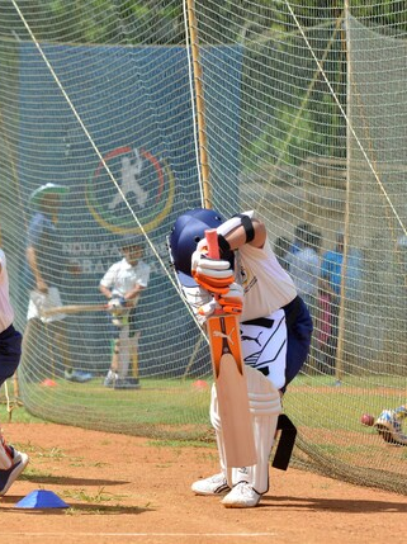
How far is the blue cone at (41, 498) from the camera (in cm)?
1147.7
